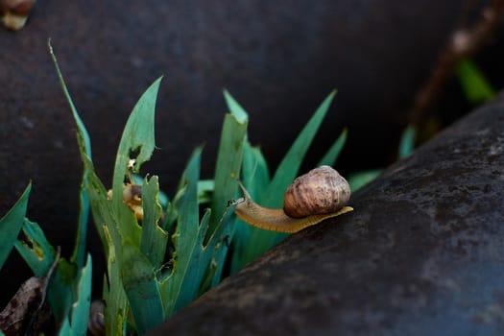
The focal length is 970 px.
[INFO] distance from the green leaf at pixel (x=86, y=153) to the brown shell at pixel (x=316, y=193) (millimeters): 105
[INFO] the green leaf at pixel (x=86, y=153) range from camera (millimeters): 435
[INFO] the brown shell at pixel (x=316, y=193) z distance from camera (millimeters): 419
[INFO] proximity winner point (x=275, y=217) vs point (x=174, y=42): point (x=275, y=217)
